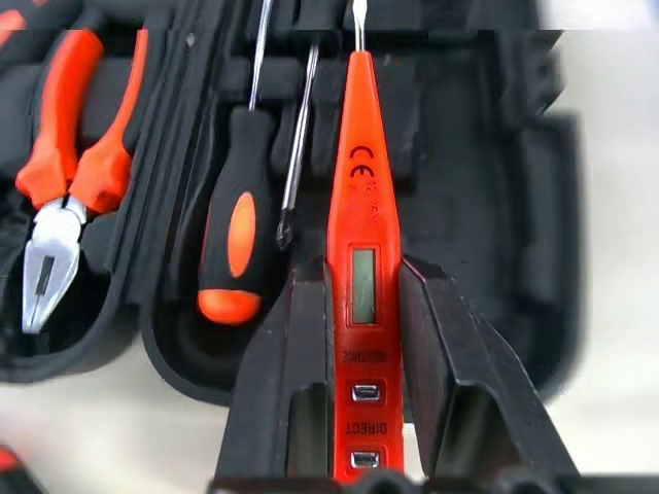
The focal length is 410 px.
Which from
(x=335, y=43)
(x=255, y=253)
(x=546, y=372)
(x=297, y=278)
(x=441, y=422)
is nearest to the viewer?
(x=441, y=422)

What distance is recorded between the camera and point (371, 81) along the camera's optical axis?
9.9 centimetres

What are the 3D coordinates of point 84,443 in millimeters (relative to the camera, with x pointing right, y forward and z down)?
(-87, 143, 69)

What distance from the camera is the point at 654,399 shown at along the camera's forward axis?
0.424 feet

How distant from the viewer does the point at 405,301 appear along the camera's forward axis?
8.7 cm

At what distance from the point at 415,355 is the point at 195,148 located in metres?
0.12

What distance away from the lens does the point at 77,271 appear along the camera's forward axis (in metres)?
0.14

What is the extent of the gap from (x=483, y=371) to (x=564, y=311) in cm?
7.3

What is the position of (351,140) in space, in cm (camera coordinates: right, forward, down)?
(0.5, 9.5, -2.6)

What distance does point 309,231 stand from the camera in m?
0.15

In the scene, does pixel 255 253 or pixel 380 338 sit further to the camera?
pixel 255 253

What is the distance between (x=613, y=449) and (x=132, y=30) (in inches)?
10.19

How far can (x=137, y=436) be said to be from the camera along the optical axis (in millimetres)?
142

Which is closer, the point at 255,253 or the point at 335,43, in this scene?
the point at 255,253

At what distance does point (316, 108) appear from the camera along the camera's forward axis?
0.522 feet

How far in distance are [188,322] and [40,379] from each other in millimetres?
51

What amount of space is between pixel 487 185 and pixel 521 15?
0.241 feet

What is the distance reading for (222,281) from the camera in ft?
0.45

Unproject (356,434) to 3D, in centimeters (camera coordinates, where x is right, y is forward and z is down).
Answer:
(0.6, 8.9, 4.1)

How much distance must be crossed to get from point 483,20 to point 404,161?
0.249 feet

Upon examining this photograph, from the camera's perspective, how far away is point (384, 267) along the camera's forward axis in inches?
3.57

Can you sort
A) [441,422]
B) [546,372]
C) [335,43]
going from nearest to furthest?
[441,422] → [546,372] → [335,43]

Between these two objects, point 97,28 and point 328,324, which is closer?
point 328,324
